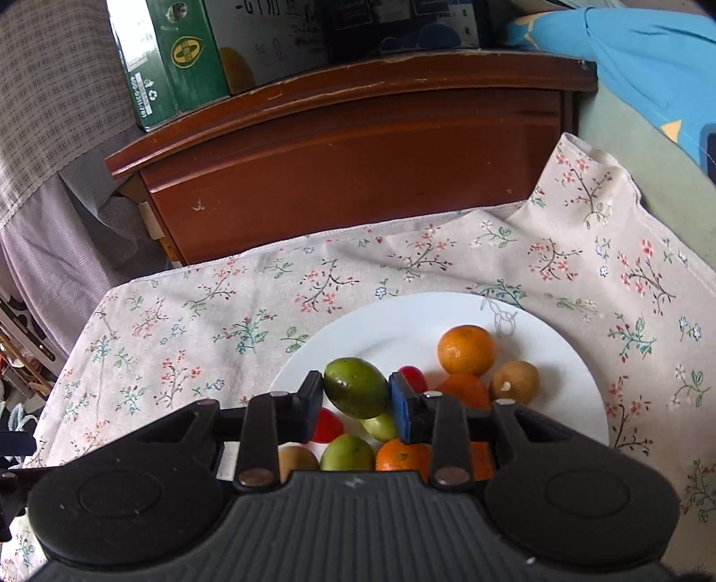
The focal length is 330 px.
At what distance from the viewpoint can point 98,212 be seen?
0.41 m

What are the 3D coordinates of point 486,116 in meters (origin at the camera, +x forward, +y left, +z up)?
(0.236, -0.113, 0.157)

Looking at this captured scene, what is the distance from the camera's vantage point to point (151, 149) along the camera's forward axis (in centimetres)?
25.7

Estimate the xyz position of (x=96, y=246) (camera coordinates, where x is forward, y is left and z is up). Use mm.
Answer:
(441, 440, 95)

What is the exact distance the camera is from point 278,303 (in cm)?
28.3

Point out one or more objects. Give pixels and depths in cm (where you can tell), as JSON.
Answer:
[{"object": "blue cloth", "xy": [649, 58]}, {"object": "white plate", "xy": [403, 322], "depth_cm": 22.8}, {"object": "green fruit", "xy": [355, 387], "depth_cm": 13.1}]

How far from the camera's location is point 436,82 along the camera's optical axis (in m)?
0.21

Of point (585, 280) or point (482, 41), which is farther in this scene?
point (482, 41)

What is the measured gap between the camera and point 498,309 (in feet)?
0.69

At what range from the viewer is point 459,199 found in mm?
298

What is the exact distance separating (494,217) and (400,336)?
0.503ft

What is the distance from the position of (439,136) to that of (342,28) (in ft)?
1.02

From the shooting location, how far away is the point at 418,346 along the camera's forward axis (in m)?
0.22

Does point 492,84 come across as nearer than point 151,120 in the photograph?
Yes

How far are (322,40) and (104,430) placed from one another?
22.61 inches

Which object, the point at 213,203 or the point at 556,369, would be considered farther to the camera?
the point at 213,203

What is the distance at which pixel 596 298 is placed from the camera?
0.21 m

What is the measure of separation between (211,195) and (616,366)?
384 mm
